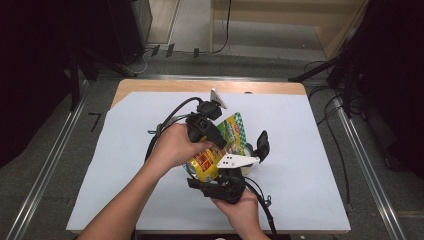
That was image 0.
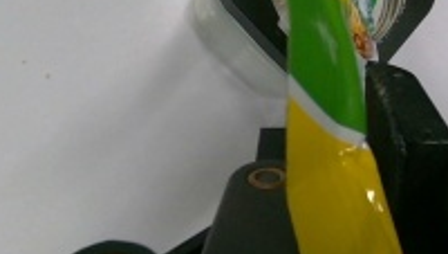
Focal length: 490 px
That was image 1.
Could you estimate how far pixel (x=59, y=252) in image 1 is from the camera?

239 mm

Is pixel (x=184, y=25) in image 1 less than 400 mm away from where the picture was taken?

yes

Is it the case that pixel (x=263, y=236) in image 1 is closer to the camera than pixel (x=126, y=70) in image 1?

yes

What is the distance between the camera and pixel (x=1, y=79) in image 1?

231 mm

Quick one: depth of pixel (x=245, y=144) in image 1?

255 mm

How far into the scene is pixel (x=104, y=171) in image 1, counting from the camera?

242 mm

